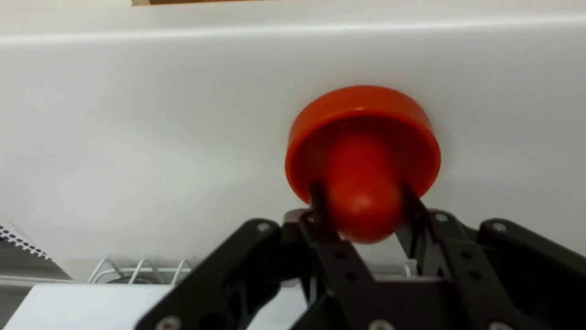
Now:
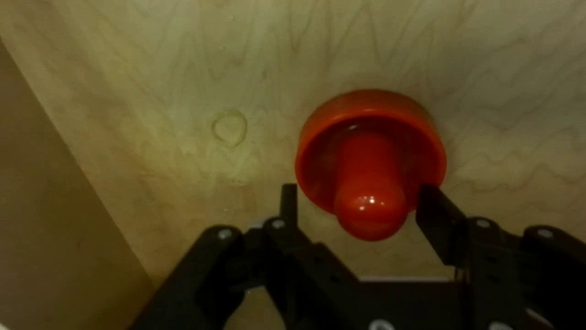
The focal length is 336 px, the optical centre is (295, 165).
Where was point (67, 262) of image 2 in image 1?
out of view
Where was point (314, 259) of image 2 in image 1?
on the gripper
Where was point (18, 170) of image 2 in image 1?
out of view
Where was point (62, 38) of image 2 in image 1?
out of view
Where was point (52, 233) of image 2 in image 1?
out of view
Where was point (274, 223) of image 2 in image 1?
on the gripper
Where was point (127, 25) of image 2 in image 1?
out of view
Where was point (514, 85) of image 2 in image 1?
out of view
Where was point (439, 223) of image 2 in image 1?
on the gripper
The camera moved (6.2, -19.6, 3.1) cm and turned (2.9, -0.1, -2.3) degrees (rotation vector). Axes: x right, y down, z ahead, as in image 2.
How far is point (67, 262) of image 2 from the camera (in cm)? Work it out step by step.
Match in image 1: out of view, so can't triangulate
Depth ≈ 21.6 cm
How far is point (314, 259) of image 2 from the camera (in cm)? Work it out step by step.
Match in image 1: it moves with the camera, so can't triangulate
Depth ≈ 9.5 cm
